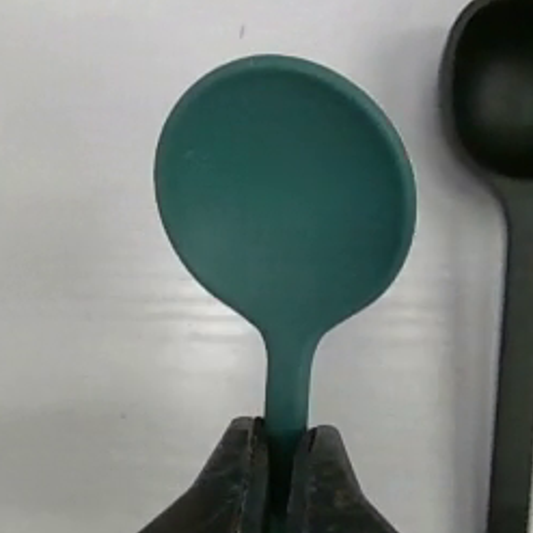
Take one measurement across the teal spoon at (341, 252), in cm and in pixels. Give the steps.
Actual size ≈ 3.2 cm
Opposite edges: (220, 300), (413, 225)
Apparent size = √((413 − 220)² + (300 − 225)²) = 207 px
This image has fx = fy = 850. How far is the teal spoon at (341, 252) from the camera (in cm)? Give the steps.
Depth = focal length × actual size ÷ apparent size = 850 × 3.2 ÷ 207 = 13.1 cm
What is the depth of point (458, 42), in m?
0.187
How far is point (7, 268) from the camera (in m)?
0.215
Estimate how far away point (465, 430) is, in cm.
21.6
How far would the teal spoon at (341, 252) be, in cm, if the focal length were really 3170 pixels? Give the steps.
Depth = focal length × actual size ÷ apparent size = 3170 × 3.2 ÷ 207 = 49.0 cm
